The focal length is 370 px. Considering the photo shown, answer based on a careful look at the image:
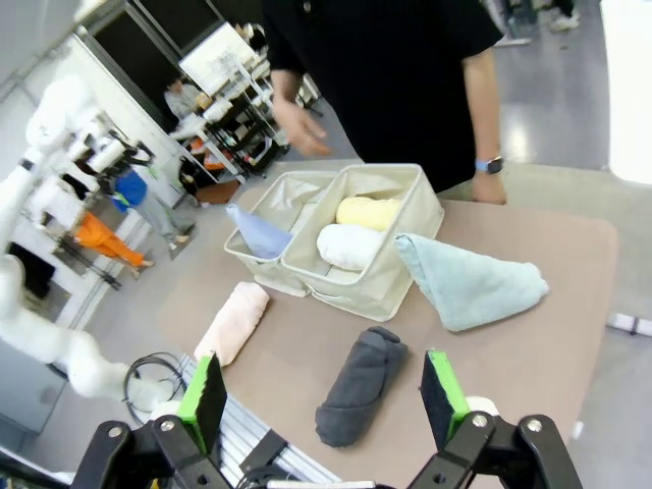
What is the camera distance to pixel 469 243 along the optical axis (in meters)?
0.687

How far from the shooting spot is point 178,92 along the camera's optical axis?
10.891ft

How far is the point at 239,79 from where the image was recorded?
10.406ft

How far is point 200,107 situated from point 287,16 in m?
3.020

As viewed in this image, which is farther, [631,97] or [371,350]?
[631,97]

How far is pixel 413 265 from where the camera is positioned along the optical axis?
53.1 cm

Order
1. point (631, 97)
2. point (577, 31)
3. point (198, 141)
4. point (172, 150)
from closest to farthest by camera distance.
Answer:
1. point (631, 97)
2. point (577, 31)
3. point (198, 141)
4. point (172, 150)

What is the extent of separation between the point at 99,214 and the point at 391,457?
4217 mm

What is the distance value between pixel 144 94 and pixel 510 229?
4.361m

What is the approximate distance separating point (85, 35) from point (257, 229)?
13.050 feet

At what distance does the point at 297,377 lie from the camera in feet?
2.340

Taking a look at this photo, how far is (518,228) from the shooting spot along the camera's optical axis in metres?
0.643

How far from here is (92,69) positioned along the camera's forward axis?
3246mm

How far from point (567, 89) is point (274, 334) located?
8.096ft

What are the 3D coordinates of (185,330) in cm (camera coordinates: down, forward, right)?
(22.9, 101.7, -41.0)

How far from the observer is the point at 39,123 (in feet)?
1.907

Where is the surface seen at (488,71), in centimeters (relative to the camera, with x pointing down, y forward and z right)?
(-34.6, 60.9, 31.2)

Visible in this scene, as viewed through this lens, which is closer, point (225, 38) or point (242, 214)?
point (242, 214)

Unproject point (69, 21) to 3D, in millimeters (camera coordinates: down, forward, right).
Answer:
(-2494, 2750, -2780)

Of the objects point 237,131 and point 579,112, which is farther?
point 237,131

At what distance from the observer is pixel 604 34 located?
2.061m

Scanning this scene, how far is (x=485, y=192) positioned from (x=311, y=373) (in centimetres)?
52.7

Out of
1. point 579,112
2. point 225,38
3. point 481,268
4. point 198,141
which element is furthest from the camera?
point 198,141
